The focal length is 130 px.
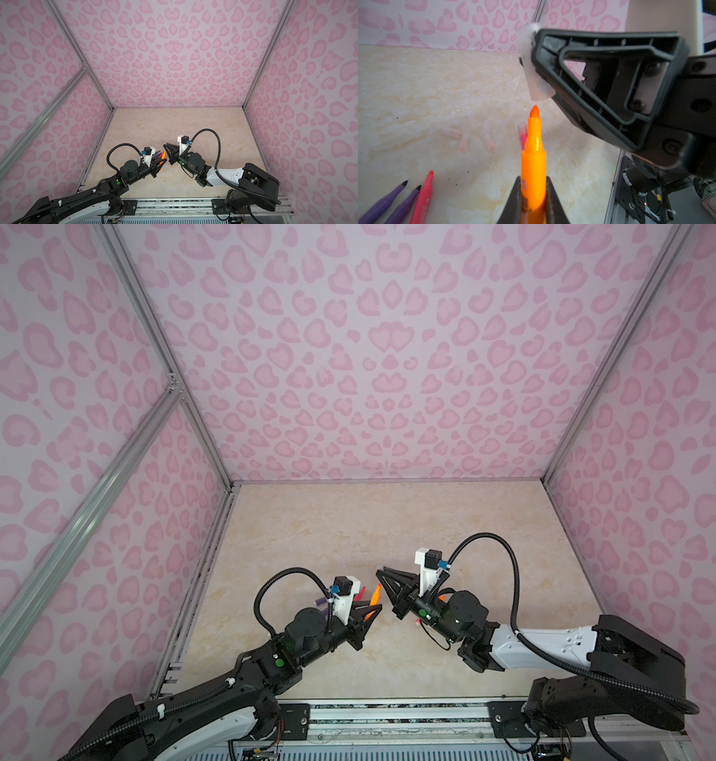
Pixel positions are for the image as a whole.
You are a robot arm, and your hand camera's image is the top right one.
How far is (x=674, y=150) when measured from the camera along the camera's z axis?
0.208 ft

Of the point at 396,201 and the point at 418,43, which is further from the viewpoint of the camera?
the point at 418,43

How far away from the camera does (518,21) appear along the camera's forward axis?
0.69 meters

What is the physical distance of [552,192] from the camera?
0.229 ft

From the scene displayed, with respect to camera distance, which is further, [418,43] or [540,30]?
[418,43]

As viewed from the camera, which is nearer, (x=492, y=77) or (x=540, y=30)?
(x=540, y=30)

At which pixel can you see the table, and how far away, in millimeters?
[415, 87], 317 millimeters

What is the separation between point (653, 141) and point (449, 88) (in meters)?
0.43

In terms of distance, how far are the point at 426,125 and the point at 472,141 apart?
0.10 m

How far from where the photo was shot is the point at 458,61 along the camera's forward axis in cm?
46.8

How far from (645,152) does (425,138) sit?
12.78 inches

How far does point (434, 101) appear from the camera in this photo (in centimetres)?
30.8

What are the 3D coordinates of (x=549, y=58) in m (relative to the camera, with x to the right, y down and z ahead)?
(0.009, -0.025, 0.063)

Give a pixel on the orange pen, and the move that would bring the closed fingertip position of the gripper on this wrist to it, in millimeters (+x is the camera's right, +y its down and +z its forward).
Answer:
(533,154), offset (2, -28, -24)

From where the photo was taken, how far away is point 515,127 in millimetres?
353

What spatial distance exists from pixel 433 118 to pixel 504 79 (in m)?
0.29

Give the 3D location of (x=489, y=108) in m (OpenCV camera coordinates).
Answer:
(-0.124, -0.008, 0.363)

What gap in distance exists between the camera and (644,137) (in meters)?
0.07

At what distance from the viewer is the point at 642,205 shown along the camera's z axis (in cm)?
32.5
